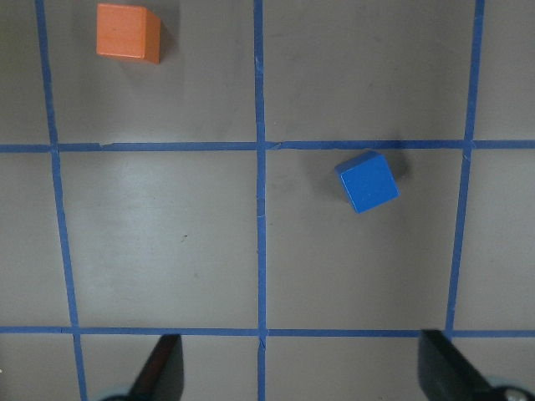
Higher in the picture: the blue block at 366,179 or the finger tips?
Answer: The blue block at 366,179.
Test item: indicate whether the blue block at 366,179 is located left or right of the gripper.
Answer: right
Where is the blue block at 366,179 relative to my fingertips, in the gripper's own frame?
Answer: 89 millimetres to the right / 52 millimetres up / 255 millimetres forward.
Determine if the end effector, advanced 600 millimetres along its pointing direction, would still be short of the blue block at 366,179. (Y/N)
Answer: N.
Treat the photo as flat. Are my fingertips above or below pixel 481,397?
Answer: Above.
